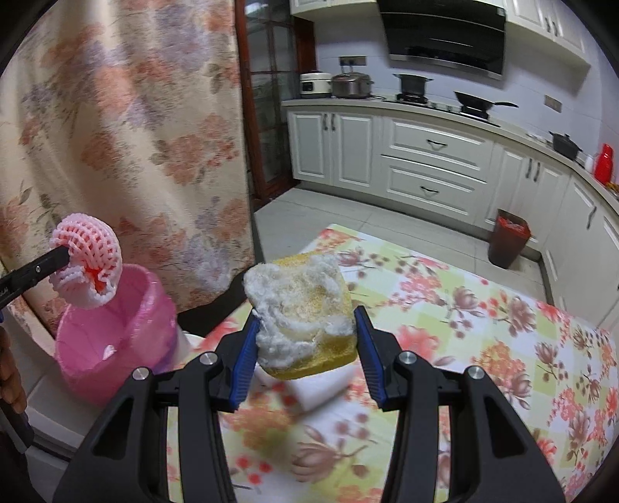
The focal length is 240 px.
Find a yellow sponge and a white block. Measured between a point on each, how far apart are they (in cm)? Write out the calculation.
Yellow sponge: at (302, 313), depth ~ 11.1 cm
White block: at (321, 391), depth ~ 20.1 cm
Difference across the image ~ 10.3 cm
Depth difference = 20.1 - 11.1 = 9.0 cm
Distance = sqrt(difference across the image**2 + depth difference**2) = sqrt(10.3**2 + 9.0**2) = 13.7 cm
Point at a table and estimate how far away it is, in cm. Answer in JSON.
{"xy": [484, 329], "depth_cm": 27.5}
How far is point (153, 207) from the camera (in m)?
0.378
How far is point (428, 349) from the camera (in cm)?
27.2
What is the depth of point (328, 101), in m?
1.404
